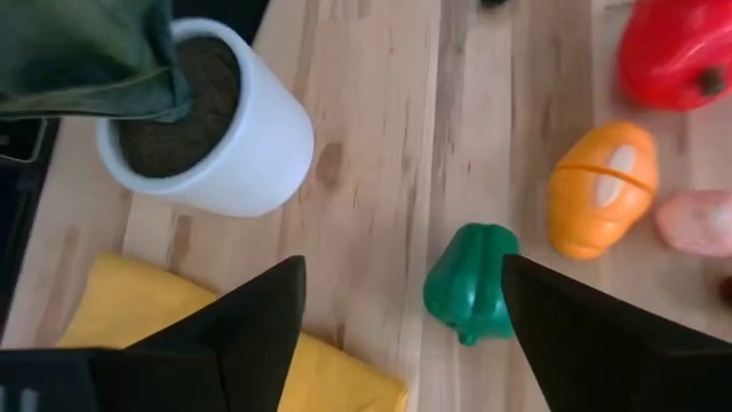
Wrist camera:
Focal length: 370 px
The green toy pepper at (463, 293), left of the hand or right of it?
Right
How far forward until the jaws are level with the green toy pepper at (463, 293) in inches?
1.8 inches
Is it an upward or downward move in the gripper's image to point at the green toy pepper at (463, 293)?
Down
